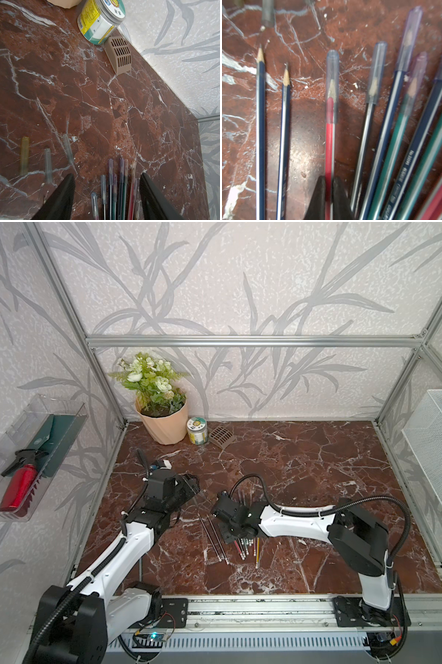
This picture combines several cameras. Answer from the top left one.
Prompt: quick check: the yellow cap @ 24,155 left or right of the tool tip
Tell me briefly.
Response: Relative to the end effector, the yellow cap @ 24,155 falls on the left.

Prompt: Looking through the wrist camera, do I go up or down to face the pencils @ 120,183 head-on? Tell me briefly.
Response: Pointing the TCP at the pencils @ 120,183 means moving it in the image down.

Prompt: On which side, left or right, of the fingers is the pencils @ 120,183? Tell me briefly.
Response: Measured against the claw, the pencils @ 120,183 lies right.

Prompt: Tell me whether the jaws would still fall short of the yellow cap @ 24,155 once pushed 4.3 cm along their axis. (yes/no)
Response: yes

